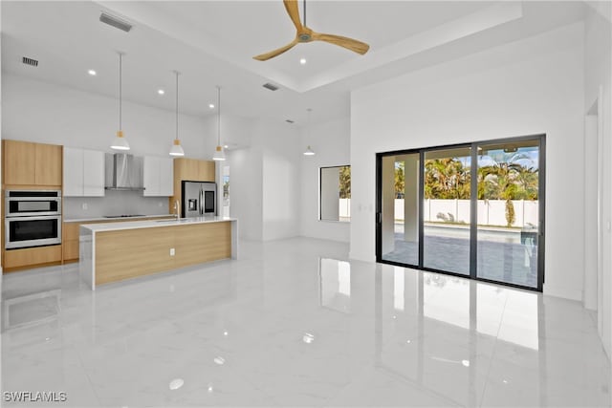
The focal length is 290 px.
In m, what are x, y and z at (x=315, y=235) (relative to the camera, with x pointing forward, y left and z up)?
(8.83, -0.27, -0.95)

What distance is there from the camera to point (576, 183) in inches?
144

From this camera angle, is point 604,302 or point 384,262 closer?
point 604,302

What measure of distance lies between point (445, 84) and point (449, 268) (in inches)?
118

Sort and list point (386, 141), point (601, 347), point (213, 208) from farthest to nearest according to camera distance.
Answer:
point (213, 208), point (386, 141), point (601, 347)

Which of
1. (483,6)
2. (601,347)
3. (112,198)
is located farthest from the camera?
(112,198)

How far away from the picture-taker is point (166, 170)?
7016 mm

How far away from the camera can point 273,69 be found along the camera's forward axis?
17.9 ft

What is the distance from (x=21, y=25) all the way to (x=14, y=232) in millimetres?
3197

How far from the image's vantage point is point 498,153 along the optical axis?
4.37m

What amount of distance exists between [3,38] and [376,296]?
242 inches

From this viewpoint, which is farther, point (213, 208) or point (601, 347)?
point (213, 208)

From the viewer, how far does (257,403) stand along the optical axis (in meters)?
1.81

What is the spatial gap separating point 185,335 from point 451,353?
230 cm

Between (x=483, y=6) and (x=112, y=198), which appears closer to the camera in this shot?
(x=483, y=6)

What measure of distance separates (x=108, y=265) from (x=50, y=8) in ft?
10.6

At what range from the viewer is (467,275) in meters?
4.61

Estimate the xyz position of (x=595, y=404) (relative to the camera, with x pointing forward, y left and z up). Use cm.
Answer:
(181, -178, -124)

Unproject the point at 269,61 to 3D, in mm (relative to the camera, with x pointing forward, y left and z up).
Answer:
(5141, 644, 2492)

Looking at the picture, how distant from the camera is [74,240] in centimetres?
554

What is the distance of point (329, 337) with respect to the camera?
2.65 m

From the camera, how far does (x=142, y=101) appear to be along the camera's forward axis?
22.0ft

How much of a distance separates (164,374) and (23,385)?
0.89 metres
